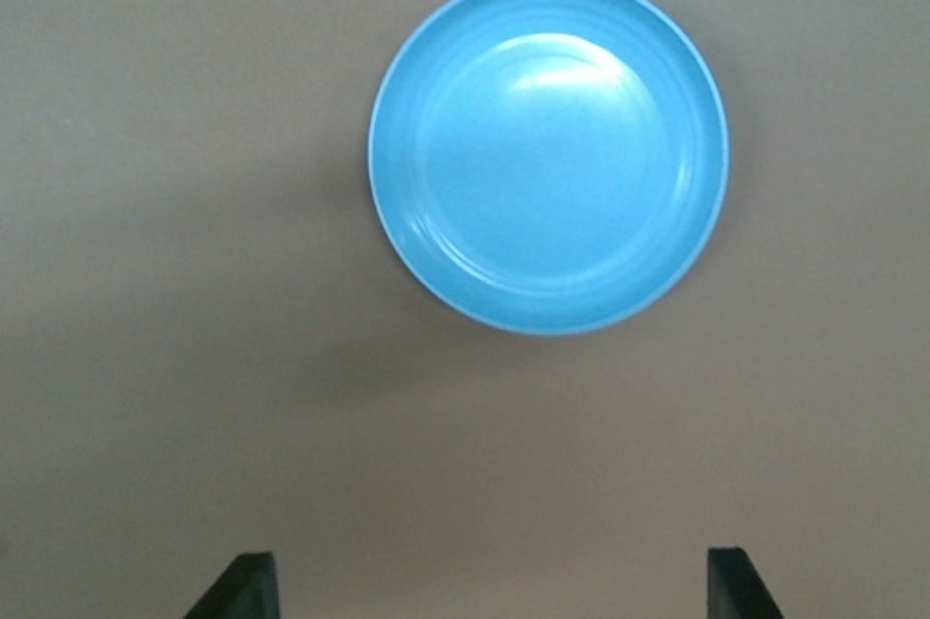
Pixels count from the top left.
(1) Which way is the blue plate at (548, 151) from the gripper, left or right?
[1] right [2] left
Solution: 1
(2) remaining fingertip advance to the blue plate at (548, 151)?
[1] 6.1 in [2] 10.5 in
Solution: 2
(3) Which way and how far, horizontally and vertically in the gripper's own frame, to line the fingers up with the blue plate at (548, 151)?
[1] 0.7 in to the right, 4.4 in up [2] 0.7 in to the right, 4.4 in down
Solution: 1
